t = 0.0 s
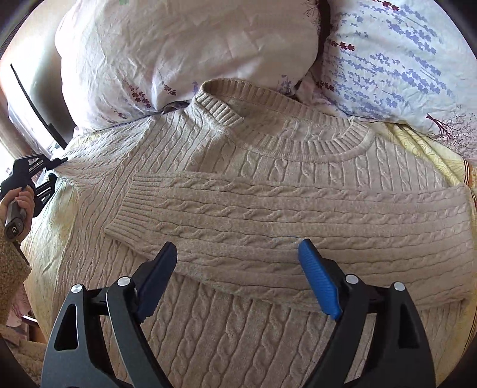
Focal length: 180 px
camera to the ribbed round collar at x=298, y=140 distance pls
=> 0.182 m.
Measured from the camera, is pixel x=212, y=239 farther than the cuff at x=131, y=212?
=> Nope.
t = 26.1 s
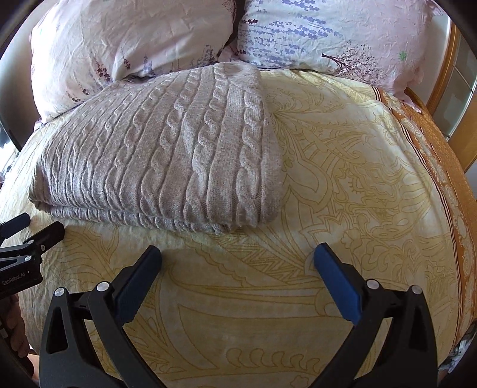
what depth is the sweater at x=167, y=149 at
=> 0.108 m.
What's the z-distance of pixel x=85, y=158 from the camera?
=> 0.100 m.
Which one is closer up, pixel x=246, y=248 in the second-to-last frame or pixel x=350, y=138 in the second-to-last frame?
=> Pixel x=246, y=248 in the second-to-last frame.
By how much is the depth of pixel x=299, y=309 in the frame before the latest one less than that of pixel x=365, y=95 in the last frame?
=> 0.121 m.
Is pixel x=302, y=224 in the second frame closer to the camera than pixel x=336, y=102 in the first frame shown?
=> Yep.
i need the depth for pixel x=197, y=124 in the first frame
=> 0.220 m.
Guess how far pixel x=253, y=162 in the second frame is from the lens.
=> 0.100 m.
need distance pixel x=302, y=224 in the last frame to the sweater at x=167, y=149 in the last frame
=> 0.105 m.
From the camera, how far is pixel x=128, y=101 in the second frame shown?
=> 0.134 m.
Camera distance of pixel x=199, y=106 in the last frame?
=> 0.129 m.
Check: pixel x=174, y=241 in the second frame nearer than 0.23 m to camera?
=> Yep.
